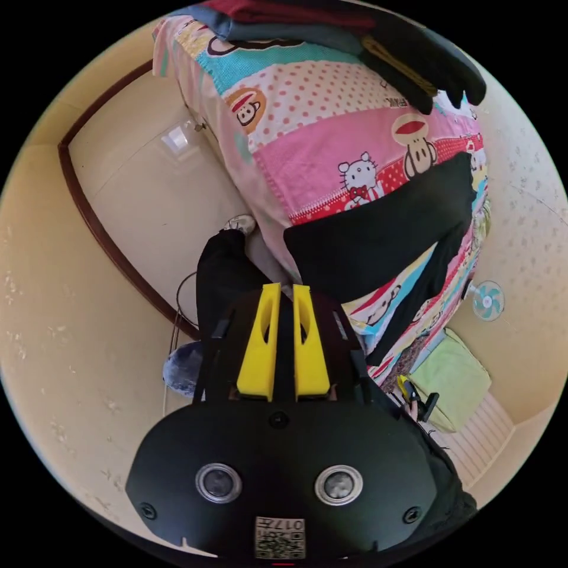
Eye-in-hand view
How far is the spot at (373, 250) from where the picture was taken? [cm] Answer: 21.8 cm.
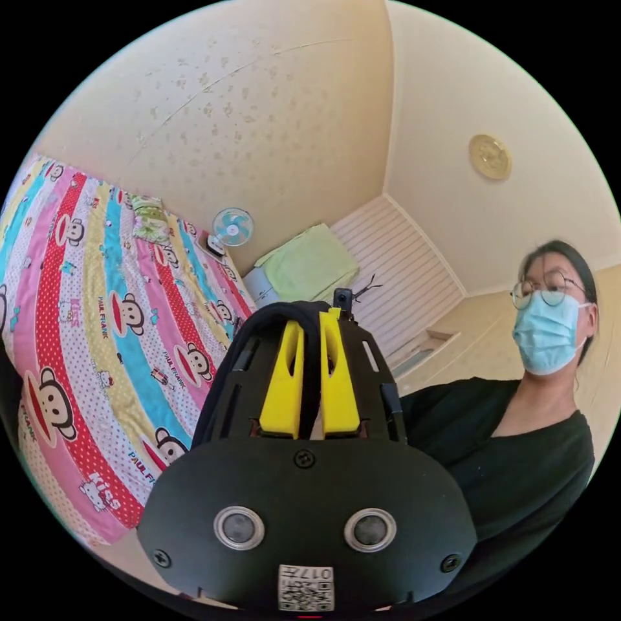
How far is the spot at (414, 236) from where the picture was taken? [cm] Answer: 198.8 cm.
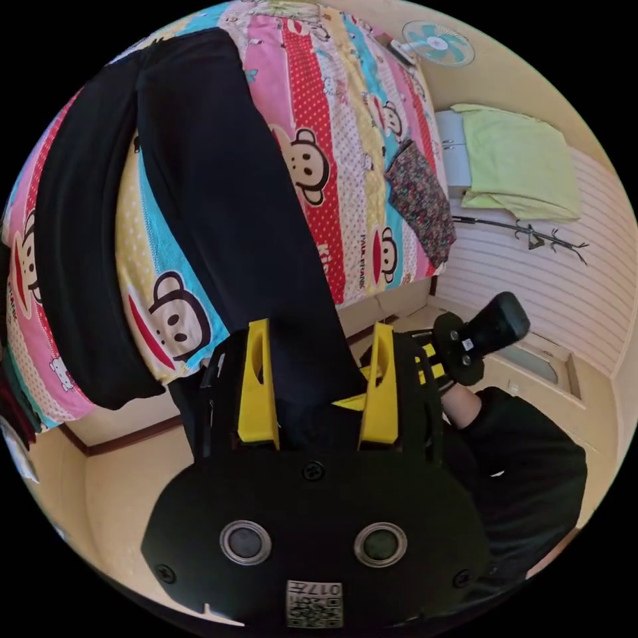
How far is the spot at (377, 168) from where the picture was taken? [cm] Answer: 35.7 cm.
